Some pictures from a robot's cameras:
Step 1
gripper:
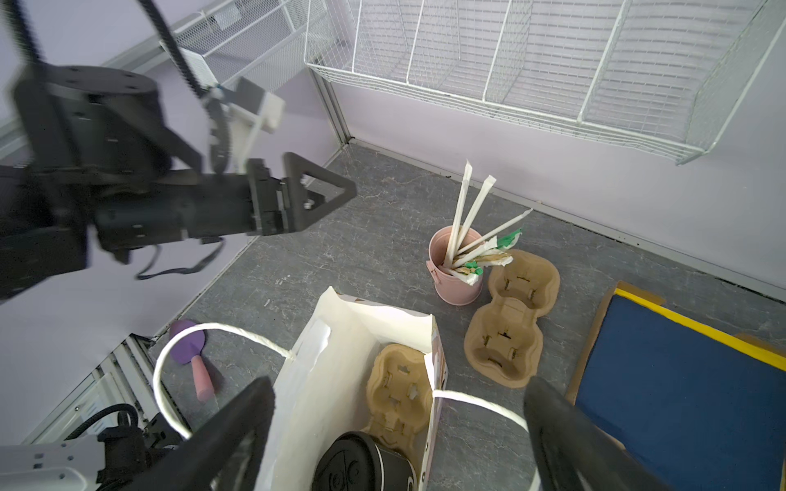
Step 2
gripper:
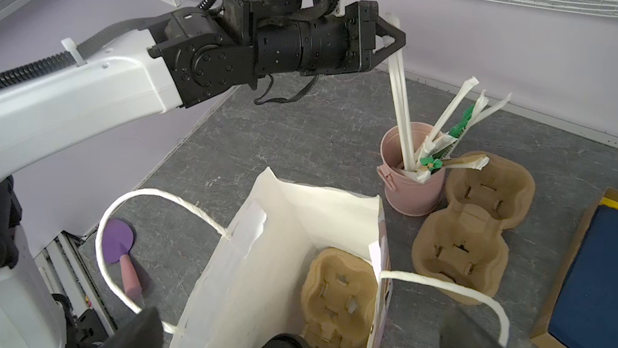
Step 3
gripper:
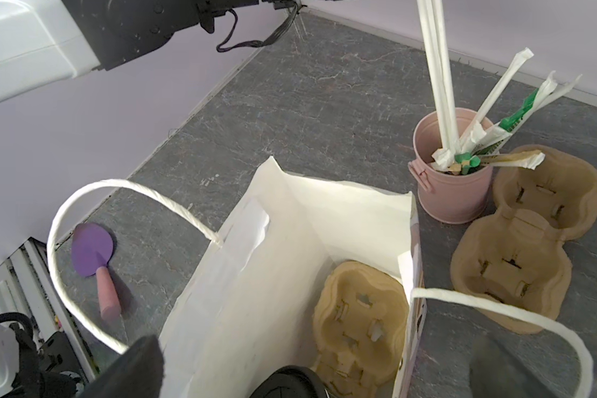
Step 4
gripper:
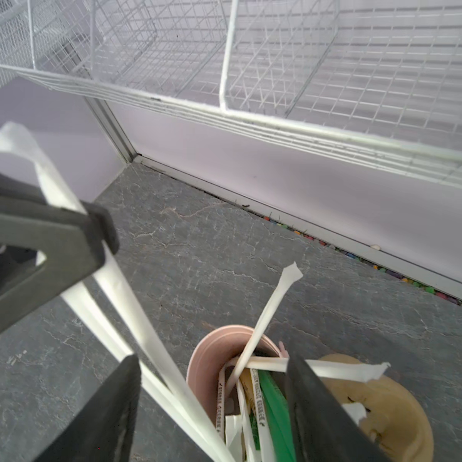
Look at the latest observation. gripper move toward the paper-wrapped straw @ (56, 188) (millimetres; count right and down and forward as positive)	[-43, -63, +8]
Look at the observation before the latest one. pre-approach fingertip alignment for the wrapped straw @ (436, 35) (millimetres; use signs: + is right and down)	[+118, -24]
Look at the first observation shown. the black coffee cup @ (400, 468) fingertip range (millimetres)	334
